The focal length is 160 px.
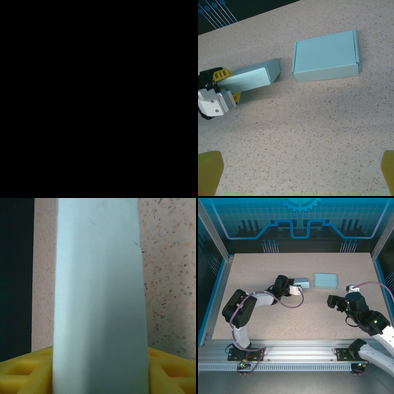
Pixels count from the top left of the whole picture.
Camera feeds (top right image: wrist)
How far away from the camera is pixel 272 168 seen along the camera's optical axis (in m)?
0.341

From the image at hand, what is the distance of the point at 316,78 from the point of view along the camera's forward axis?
0.389 meters

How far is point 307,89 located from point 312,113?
2.55 inches

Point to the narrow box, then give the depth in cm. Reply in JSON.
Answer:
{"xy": [252, 77], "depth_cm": 35.9}

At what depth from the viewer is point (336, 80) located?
37.8 centimetres

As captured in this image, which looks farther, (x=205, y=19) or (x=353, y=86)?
(x=205, y=19)

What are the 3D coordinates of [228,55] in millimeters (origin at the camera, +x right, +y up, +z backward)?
(-245, 154, -581)

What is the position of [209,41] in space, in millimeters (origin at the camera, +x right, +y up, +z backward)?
(-364, 237, -675)

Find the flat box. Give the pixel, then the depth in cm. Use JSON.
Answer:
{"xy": [326, 55], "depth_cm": 36.7}

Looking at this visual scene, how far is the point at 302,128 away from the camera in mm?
356

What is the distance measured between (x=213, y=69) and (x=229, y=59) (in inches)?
9.64

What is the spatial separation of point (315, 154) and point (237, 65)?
1.274 feet

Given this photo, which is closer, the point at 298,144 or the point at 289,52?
the point at 298,144

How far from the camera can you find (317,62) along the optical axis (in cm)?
36.9

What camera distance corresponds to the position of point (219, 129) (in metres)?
0.443

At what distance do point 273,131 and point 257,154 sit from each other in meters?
0.062

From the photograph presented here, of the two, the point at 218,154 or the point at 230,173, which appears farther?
the point at 230,173

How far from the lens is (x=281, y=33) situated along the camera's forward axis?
0.525 metres

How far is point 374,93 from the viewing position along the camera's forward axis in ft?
1.088
